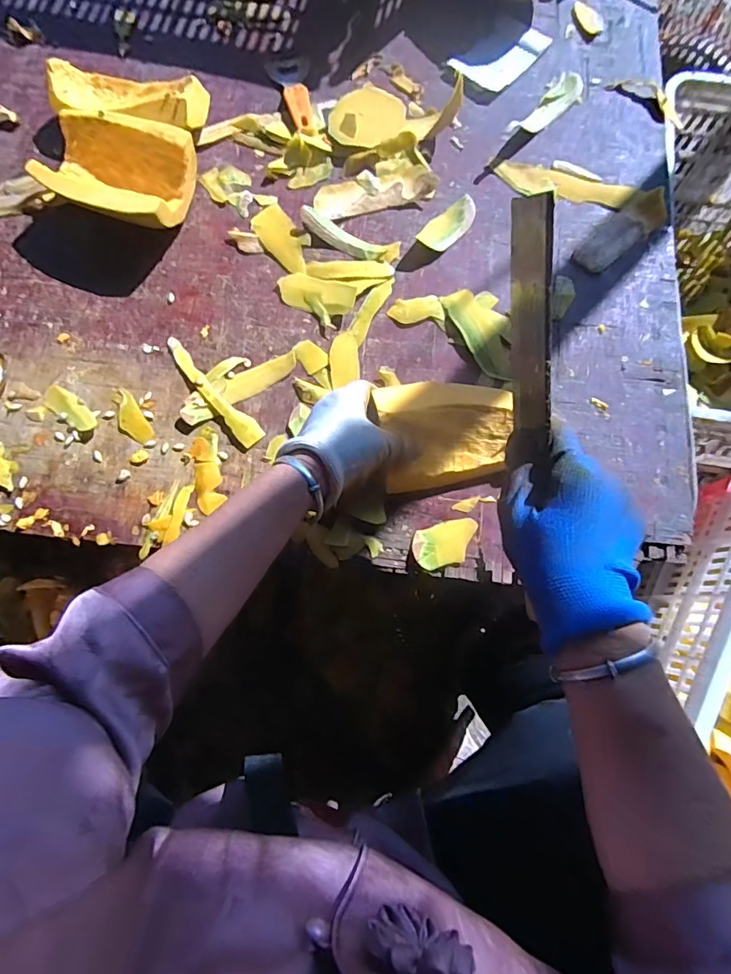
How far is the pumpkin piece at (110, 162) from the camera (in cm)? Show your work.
Opposite edges: (26, 163), (189, 209)
True size ~ 18.8 cm
Size in the image = sqrt((189 - 26)**2 + (209 - 163)**2) = 169 px
Focal length ~ 480 px
Distance = focal length * true size / size in the image = 480 * 18.8 / 169 = 53.4 cm
